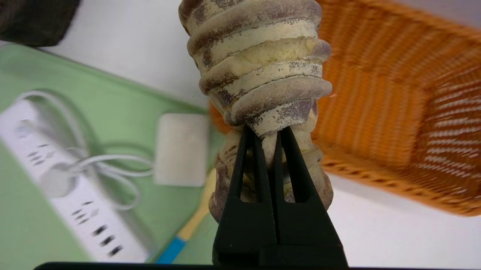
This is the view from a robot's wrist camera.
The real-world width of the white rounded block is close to 6.1 cm.
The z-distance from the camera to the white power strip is 27.1 cm.
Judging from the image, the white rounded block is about 8.5 cm long.
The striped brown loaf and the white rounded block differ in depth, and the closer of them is the striped brown loaf.
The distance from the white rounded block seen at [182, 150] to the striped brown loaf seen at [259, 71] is 20.9 cm.
